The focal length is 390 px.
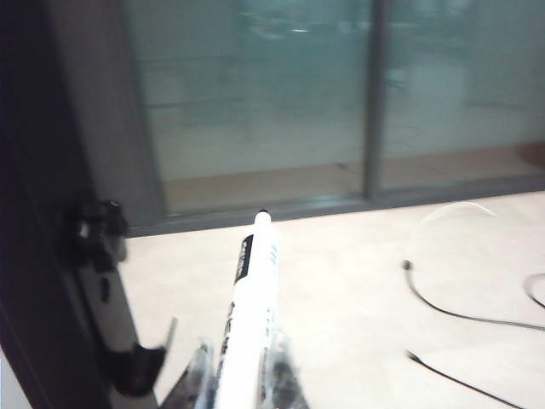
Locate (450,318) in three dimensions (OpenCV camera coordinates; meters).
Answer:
(0.582, 0.385, 1.305)

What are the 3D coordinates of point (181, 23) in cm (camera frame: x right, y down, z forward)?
(-37.7, -70.8, 153.4)

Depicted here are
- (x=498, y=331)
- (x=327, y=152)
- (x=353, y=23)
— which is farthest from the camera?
(x=327, y=152)

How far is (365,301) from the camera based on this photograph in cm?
140.3

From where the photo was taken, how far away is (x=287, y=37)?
5.287 feet

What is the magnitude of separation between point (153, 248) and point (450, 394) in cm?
129.6

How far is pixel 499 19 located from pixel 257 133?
114.1 centimetres

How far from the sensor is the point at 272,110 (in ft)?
5.698

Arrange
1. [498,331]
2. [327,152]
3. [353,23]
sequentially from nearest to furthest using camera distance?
[498,331] → [353,23] → [327,152]

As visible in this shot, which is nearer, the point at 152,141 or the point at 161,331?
the point at 161,331

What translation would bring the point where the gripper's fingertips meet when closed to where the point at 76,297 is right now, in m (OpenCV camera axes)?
(-0.051, -0.009, 0.019)

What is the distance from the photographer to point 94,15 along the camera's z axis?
4.437 ft

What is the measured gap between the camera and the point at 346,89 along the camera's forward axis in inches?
68.43

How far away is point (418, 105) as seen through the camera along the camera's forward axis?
1.792 m

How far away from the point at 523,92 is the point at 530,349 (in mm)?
1225

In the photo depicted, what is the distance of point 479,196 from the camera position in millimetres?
2075

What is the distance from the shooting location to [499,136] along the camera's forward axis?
1.909 m

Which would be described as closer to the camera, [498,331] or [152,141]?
[498,331]

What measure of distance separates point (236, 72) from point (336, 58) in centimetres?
43.6

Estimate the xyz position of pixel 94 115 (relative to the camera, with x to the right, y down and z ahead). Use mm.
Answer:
(-708, -341, 1511)

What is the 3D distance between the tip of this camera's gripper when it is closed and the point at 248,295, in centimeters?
2.2

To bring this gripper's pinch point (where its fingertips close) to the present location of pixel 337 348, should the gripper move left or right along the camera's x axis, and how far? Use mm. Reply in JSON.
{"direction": "right", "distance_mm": 197}

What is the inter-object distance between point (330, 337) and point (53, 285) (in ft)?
4.067

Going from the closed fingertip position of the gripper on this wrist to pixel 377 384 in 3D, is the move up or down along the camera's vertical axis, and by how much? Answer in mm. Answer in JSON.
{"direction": "down", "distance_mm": 469}

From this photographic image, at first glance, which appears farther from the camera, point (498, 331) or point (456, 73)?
point (456, 73)

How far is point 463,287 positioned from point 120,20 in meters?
1.573

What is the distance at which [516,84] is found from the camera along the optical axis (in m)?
1.796
